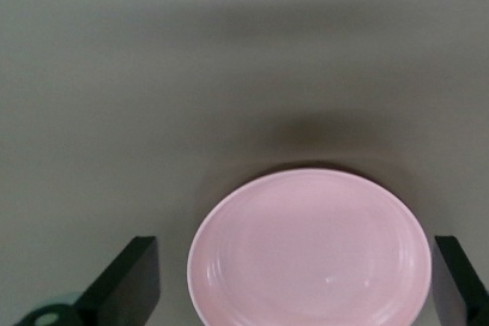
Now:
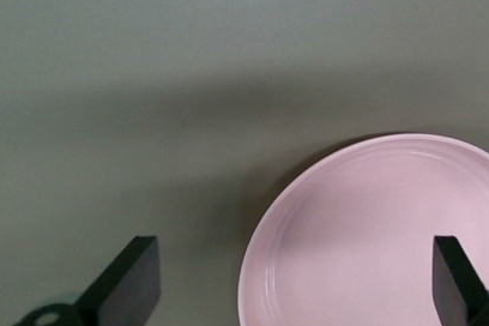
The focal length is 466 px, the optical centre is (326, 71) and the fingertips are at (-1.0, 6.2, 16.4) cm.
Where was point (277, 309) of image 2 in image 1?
[221, 279]
